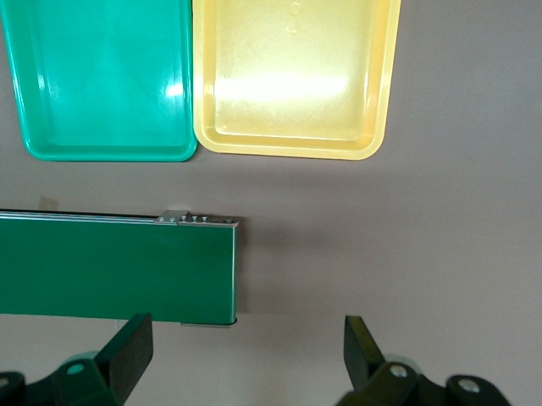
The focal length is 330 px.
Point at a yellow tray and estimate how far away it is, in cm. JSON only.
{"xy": [292, 76], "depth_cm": 46.2}
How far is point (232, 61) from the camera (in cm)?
45.9
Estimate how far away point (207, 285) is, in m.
0.470
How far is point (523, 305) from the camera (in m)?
0.540
